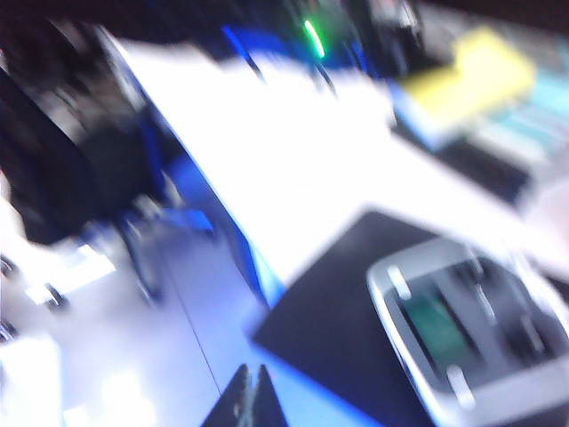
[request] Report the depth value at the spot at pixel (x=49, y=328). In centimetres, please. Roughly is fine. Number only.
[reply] 145
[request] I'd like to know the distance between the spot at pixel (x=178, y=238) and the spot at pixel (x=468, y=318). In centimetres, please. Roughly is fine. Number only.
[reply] 149
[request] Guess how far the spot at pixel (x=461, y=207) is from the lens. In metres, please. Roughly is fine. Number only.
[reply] 0.56
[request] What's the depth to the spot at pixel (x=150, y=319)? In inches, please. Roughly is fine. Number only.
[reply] 56
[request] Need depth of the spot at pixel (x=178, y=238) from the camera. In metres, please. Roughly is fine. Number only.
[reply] 1.72
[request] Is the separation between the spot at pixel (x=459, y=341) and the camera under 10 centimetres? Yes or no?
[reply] no
